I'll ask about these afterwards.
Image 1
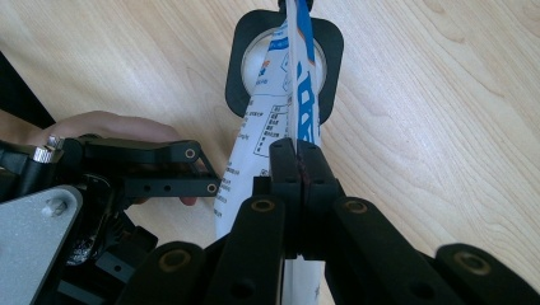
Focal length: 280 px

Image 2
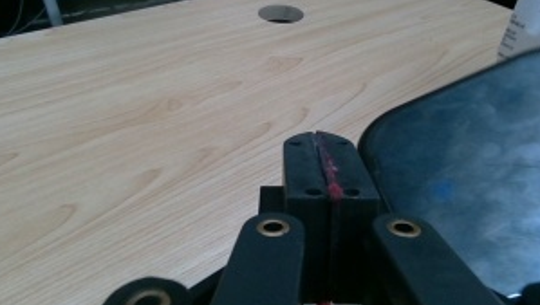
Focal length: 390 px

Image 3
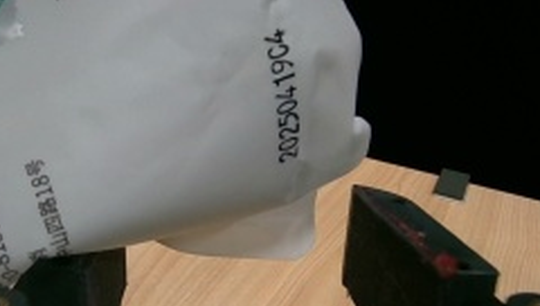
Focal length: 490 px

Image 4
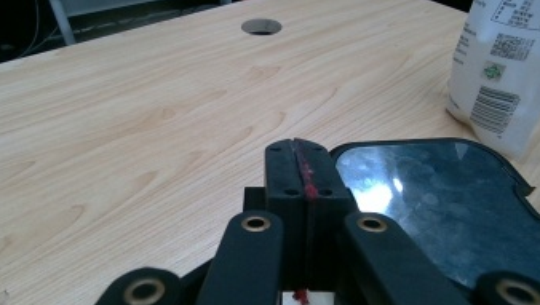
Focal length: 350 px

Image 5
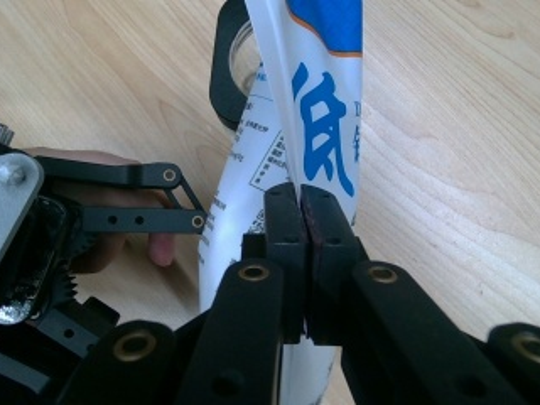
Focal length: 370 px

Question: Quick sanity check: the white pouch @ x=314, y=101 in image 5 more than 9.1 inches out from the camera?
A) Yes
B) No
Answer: B

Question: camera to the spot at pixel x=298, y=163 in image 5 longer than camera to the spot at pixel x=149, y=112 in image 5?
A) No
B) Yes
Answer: A

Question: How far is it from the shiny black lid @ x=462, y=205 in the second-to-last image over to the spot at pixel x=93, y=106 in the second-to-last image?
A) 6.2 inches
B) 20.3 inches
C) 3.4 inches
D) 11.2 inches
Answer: D

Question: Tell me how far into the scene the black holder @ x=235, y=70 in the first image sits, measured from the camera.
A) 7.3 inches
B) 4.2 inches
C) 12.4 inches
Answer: A

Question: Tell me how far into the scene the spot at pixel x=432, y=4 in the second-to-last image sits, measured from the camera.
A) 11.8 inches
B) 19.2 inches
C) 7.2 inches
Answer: B

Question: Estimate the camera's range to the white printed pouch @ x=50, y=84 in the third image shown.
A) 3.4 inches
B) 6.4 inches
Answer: A

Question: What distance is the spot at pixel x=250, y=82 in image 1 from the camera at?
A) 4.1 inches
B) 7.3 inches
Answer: B

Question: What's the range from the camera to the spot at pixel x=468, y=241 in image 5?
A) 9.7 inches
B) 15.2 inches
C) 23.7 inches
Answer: A

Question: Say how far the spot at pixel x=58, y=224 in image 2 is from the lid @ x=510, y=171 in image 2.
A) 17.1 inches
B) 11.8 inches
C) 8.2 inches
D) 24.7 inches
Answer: C

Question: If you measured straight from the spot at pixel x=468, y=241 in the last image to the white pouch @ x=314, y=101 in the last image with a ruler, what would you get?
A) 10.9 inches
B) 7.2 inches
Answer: B

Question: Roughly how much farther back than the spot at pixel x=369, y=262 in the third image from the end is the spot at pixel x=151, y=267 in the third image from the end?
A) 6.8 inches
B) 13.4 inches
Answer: A

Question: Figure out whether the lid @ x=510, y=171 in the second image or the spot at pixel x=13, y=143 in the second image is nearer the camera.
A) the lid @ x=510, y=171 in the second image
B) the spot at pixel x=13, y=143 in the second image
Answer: A

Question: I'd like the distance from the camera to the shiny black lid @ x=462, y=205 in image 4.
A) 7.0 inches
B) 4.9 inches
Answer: B

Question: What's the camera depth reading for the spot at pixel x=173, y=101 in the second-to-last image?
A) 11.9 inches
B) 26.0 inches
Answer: A

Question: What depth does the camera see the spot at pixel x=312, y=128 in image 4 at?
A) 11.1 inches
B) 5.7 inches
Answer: A

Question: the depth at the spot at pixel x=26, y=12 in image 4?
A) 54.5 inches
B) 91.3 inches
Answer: A

